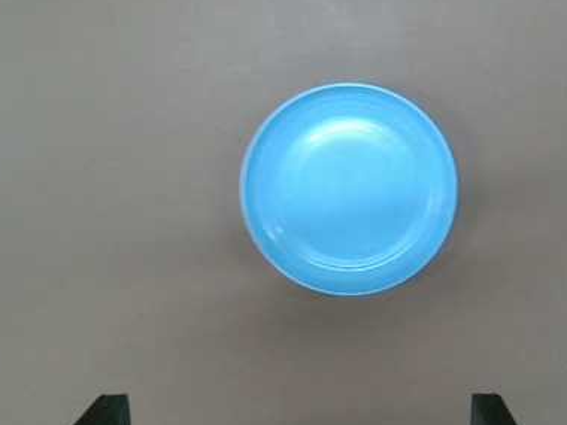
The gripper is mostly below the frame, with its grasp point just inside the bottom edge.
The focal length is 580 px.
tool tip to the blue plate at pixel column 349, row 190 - 39.1 cm
